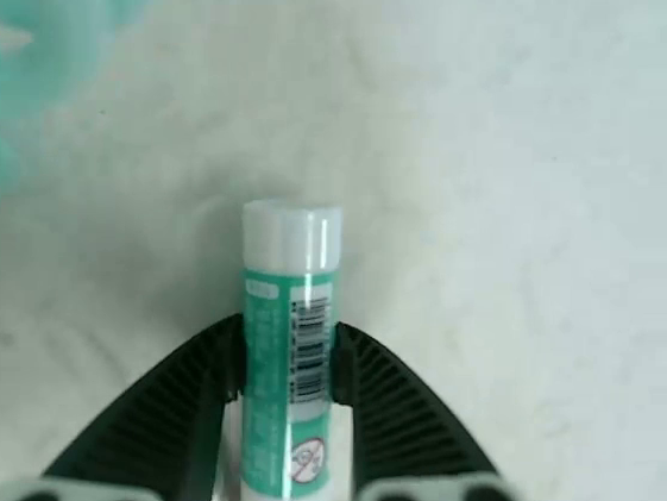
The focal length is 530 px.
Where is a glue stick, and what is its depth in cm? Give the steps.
Location: (293, 240)
Opposite edges: (248, 368), (329, 369)
Span in the image = sqrt((329 - 248)^2 + (369 - 368)^2) = 81 px
Actual span: about 1.8 cm
Distance from the camera = focal length * actual span / span in the image = 530 * 1.8 / 81 = 11.8 cm
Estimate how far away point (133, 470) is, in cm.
8.3
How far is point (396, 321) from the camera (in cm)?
14.3
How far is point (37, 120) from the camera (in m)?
0.121
